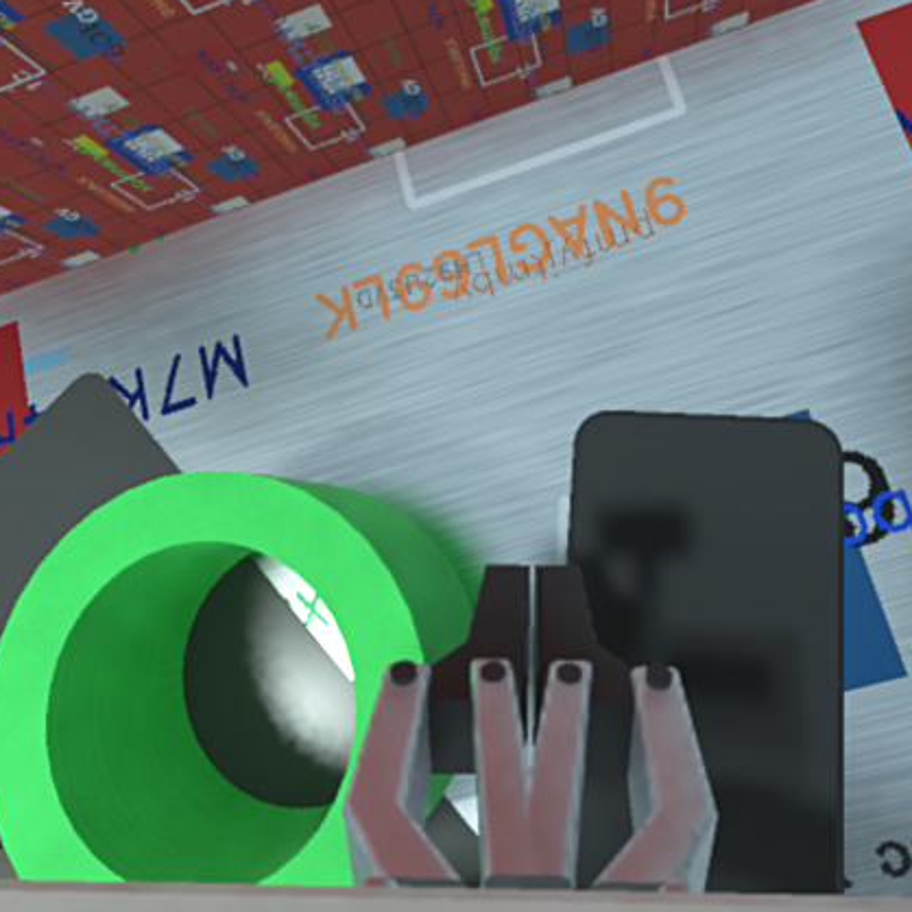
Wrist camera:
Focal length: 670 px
Seen from the wrist camera, the phone at x=738, y=620 is offset from the fingertips by 5.3 centimetres right.
Looking down the gripper's axis, the fingertips are behind the roll of tape at x=116, y=679 by 1.3 centimetres.
Pixel x=236, y=463 sits 11.5 centimetres from the gripper's fingertips.
Lining the jaws up with the roll of tape at x=116, y=679 requires a translation of 11.0 centimetres left and 3.9 centimetres down.
The TCP reaches pixel x=773, y=173 after a tool-frame translation of 7.0 centimetres right, 8.2 centimetres up and 9.3 centimetres forward.
